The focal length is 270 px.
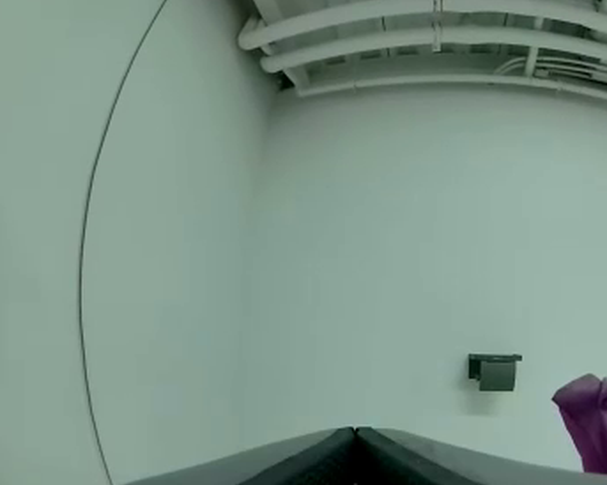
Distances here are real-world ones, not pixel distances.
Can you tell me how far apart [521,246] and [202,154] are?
1393 mm

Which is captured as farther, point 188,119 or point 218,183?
point 218,183

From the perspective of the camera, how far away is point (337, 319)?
43.44 inches

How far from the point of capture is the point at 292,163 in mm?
1502

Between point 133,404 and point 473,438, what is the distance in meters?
1.227

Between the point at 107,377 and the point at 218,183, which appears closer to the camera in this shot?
the point at 107,377

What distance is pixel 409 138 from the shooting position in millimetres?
1301

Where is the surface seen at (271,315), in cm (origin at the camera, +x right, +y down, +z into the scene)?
(-15.5, 33.8, 122.6)

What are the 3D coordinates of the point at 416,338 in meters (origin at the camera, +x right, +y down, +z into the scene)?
(0.447, 0.377, 0.950)

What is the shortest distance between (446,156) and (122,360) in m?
1.534

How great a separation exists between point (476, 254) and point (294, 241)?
835mm

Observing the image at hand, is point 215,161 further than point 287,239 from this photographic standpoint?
No

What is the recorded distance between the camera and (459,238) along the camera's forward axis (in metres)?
1.033

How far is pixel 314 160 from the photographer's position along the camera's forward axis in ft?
4.787

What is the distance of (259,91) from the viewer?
154.7 centimetres

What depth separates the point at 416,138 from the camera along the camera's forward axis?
128.8 cm

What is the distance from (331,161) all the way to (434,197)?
0.558 metres

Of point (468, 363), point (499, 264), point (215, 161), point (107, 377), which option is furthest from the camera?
point (215, 161)

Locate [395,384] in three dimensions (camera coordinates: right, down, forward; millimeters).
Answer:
(356, 561, 915)

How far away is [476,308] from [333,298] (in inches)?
24.02

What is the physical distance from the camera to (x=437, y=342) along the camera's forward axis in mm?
913

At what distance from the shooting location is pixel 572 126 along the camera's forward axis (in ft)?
3.296

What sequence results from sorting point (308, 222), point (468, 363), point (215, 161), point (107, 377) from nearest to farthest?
point (107, 377) < point (468, 363) < point (215, 161) < point (308, 222)
